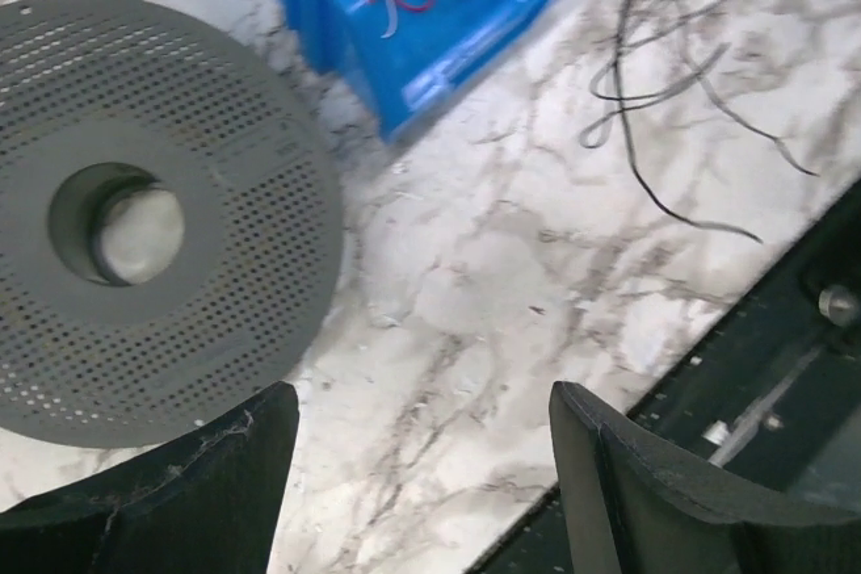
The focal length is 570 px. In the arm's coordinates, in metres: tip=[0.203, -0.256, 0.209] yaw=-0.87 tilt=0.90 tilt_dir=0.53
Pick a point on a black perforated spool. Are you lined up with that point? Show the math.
Black perforated spool: at (57, 88)
Where the gripper would land, going straight down: (370, 355)
Error right in the image ≈ -0.139 m
Error up in the image ≈ 0.120 m
Image right, in the arm's axes = (cos(yaw), sin(yaw)) = (cos(-0.87), sin(-0.87)) = (0.645, -0.764)
Image up, in the arm's axes = (-sin(yaw), cos(yaw)) = (0.764, 0.645)
Move = error right × image right + error up × image up = -0.139 × (0.645, -0.764) + 0.120 × (0.764, 0.645) = (0.002, 0.184) m
New position = tip + move = (0.203, -0.256) + (0.002, 0.184) = (0.205, -0.072) m
Length of the move = √(0.002² + 0.184²) = 0.184 m
Lined up (within 0.02 m)? 0.184 ≥ 0.02, so no
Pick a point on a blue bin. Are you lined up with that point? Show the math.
Blue bin: at (377, 65)
Where the gripper would land, going straight down: (370, 355)
Error right in the image ≈ -0.003 m
Error up in the image ≈ 0.132 m
Image right, in the arm's axes = (cos(yaw), sin(yaw)) = (cos(-0.87), sin(-0.87)) = (0.645, -0.764)
Image up, in the arm's axes = (-sin(yaw), cos(yaw)) = (0.764, 0.645)
Move = error right × image right + error up × image up = -0.003 × (0.645, -0.764) + 0.132 × (0.764, 0.645) = (0.099, 0.087) m
New position = tip + move = (0.203, -0.256) + (0.099, 0.087) = (0.302, -0.169) m
Length of the move = √(0.099² + 0.087²) = 0.132 m
Lined up (within 0.02 m)? 0.132 ≥ 0.02, so no
